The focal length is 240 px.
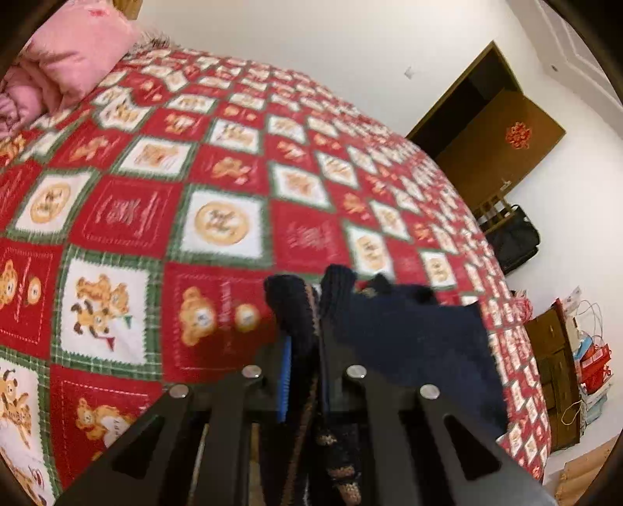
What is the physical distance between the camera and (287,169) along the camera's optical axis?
326 millimetres

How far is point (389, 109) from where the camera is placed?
5.639ft

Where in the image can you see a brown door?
(494, 128)

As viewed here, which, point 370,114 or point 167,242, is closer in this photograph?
point 167,242

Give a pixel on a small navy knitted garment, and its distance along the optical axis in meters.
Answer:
(409, 334), 0.220 meters

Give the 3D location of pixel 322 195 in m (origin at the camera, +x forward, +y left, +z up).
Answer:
(0.327, -0.026, 0.099)

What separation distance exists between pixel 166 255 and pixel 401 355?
0.226 m

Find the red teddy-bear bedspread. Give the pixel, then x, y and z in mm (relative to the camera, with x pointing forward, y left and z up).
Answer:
[155,187], at (198, 151, 80)

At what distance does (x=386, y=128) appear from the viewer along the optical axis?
1.028 m

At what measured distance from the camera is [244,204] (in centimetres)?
24.2

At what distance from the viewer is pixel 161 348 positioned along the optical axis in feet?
0.461

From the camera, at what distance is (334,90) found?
1.518m

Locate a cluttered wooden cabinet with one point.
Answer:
(553, 366)

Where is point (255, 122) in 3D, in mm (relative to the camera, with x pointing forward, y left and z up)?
(370, 89, 260)

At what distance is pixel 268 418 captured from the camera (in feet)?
0.201

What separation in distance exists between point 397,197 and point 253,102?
38.6 cm

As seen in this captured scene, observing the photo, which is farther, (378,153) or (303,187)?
(378,153)

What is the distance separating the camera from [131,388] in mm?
114

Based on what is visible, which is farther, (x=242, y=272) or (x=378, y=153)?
(x=378, y=153)

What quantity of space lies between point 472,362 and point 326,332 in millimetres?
332

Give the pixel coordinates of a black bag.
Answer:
(514,237)

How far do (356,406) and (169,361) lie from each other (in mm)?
138
